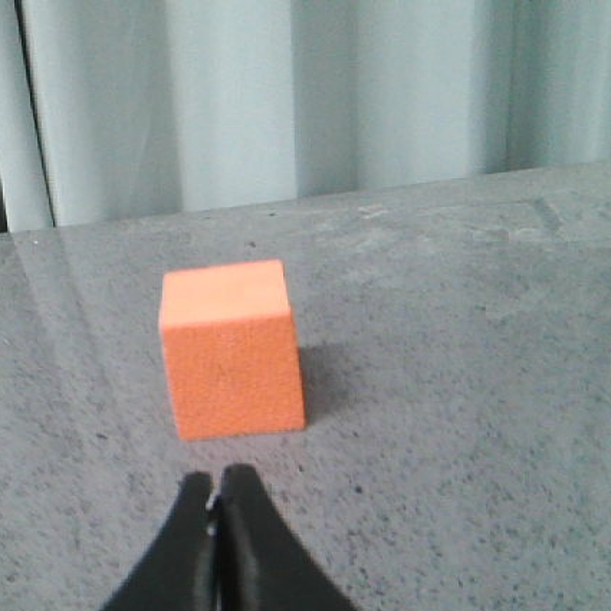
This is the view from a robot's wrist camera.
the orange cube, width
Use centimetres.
6.0 centimetres
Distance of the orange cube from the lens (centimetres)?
30.7 centimetres
